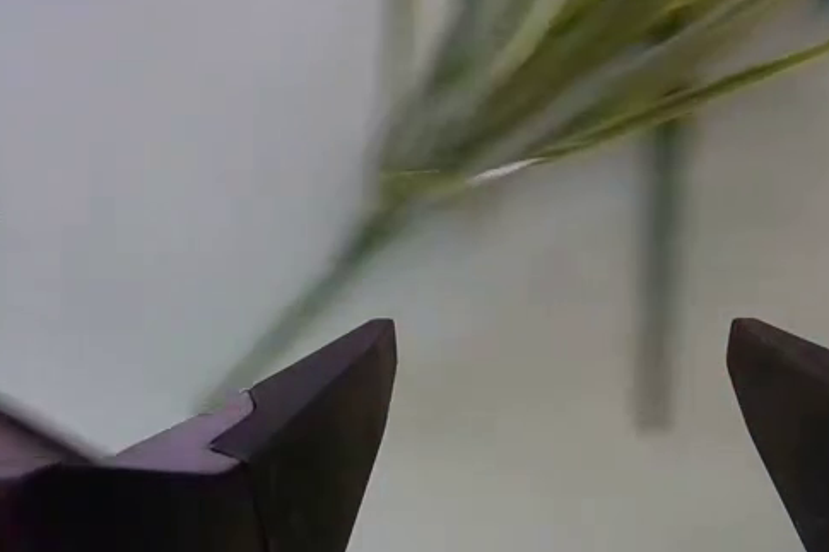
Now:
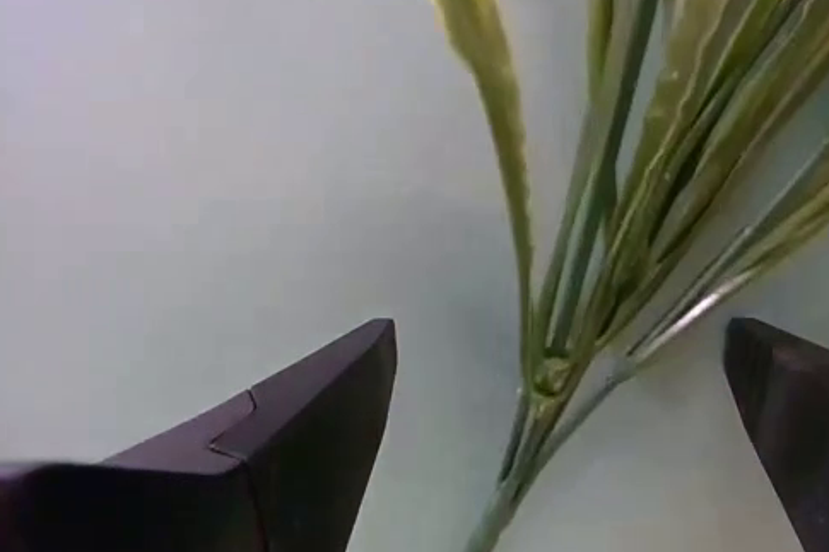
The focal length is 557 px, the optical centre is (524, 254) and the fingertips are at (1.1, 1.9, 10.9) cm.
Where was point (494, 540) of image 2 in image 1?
[328, 302]
